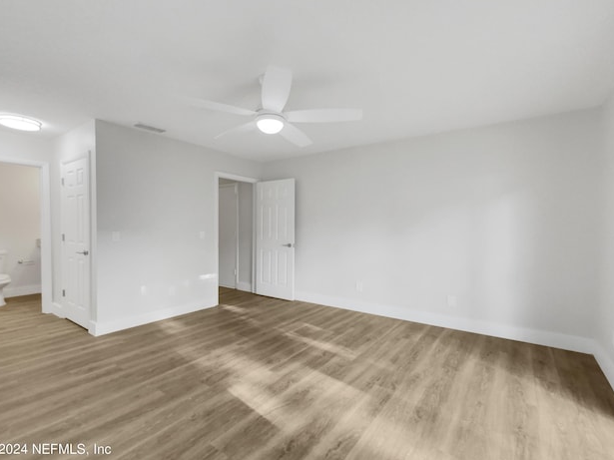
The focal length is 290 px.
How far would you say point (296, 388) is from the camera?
2297 millimetres

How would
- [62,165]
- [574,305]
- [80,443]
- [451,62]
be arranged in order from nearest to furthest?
[80,443] → [451,62] → [574,305] → [62,165]

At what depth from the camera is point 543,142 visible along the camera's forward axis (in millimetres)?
3214

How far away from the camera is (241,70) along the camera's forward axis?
228 cm

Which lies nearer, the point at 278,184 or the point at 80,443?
the point at 80,443

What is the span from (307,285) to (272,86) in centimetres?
356

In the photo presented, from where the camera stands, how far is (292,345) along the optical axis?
313 centimetres

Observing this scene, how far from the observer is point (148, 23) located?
1.76 metres

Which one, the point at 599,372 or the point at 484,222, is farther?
the point at 484,222

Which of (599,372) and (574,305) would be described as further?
(574,305)

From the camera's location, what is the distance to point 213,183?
180 inches

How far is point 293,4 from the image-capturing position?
63.4 inches

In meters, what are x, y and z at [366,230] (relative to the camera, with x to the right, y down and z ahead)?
(0.90, 0.02, 4.38)

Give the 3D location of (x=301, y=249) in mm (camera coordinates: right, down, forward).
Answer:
(-105, 353, 5076)

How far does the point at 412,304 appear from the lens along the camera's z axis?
400cm

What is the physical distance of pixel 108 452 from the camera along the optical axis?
162 cm

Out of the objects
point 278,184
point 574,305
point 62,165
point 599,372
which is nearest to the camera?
point 599,372

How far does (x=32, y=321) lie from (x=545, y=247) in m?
6.37

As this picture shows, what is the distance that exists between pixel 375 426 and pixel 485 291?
2.41m

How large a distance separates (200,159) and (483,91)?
368cm

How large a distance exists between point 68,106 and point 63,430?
2936mm

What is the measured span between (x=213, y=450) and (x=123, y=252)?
9.03ft

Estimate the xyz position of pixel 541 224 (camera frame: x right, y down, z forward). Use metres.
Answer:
(2.59, -0.06, 3.21)
